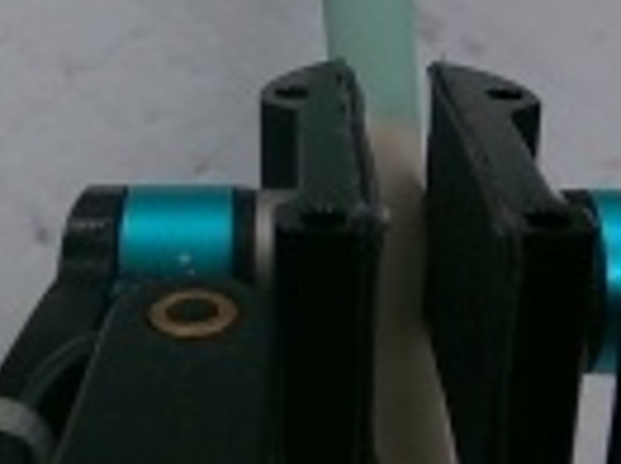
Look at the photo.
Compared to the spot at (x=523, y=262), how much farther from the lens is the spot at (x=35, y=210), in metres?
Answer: I'd say 0.071 meters.
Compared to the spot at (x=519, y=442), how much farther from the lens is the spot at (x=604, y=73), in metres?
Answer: I'd say 0.100 meters.
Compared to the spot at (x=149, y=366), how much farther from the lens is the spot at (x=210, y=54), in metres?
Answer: I'd say 0.101 meters.
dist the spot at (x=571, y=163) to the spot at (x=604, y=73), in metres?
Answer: approx 0.021 meters
